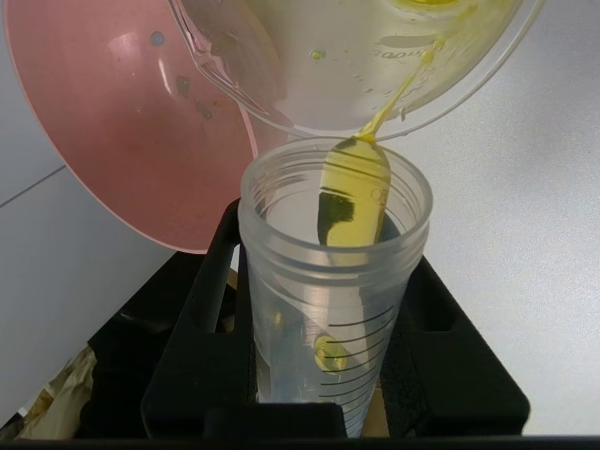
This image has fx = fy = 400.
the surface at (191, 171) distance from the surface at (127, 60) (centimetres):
7.5
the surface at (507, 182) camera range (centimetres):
20.2
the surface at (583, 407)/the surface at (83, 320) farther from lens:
surface at (83, 320)
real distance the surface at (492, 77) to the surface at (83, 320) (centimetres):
63.5
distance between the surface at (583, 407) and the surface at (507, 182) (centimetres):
16.9
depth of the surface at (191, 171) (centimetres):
25.5
